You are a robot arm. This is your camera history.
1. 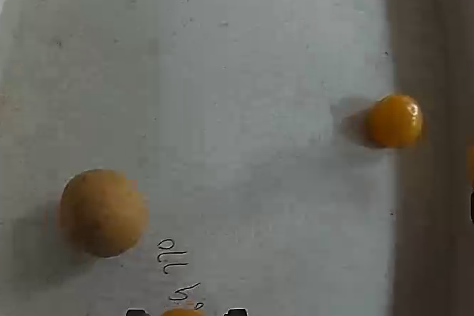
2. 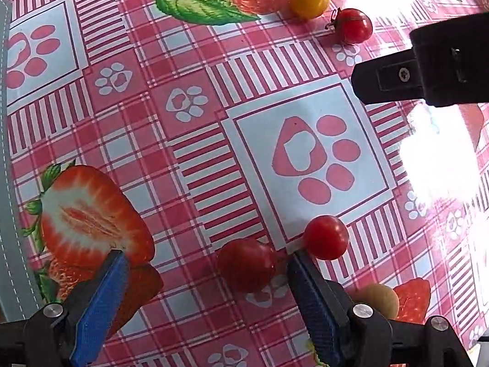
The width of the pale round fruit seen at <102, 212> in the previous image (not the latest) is 2.8 cm.
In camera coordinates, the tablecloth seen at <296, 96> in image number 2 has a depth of 13.4 cm.
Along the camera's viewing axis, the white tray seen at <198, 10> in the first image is 16.5 cm out.
